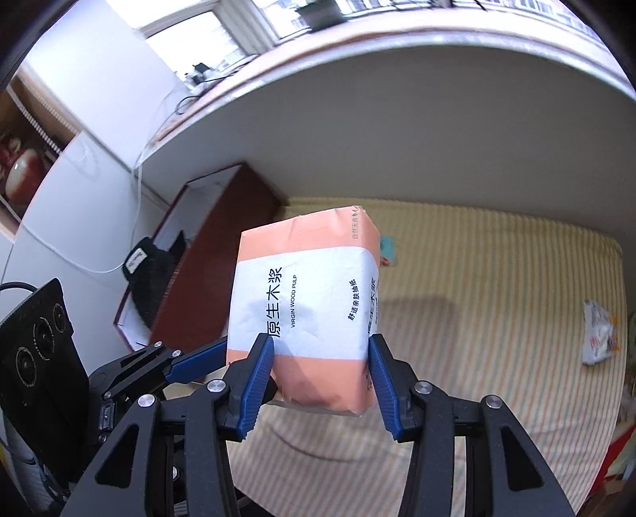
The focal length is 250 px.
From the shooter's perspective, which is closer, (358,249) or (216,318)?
(358,249)

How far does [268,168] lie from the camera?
0.317 meters

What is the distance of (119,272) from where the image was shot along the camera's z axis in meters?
0.459

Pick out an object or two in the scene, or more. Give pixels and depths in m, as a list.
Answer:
- white label (136,260): 0.325 m
- yellow striped bed cover (497,302): 0.185 m

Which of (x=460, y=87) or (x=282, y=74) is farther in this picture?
(x=282, y=74)

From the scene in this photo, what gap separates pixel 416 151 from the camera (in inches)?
8.12

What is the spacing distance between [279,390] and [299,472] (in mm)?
158

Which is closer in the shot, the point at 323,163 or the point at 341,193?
the point at 323,163

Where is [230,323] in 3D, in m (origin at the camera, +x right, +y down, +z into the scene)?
(-0.053, 0.028, 0.139)

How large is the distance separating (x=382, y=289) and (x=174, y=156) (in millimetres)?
411

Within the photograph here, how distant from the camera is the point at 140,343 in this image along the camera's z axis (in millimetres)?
298

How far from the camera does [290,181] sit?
329mm

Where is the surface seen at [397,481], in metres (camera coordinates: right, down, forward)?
(0.069, 0.179, 0.152)

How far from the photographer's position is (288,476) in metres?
0.191

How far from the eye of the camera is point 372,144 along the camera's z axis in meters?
0.221

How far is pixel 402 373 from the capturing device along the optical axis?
0.085 m

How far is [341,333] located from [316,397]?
3.3 cm

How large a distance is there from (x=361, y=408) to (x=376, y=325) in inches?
1.66
